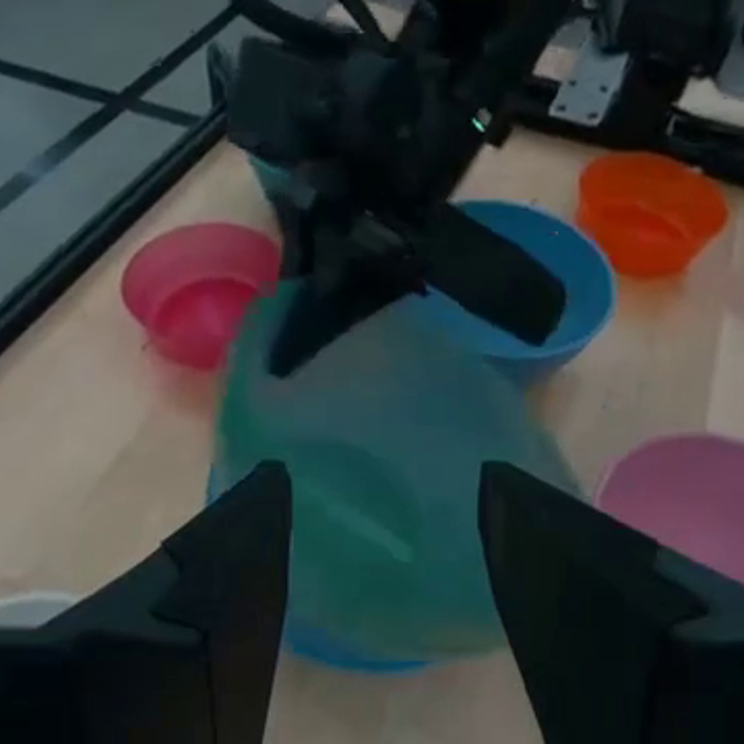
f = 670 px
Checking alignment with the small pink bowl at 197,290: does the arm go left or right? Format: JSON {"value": "left"}
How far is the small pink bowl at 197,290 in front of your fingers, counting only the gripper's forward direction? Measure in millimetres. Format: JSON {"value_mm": 420}
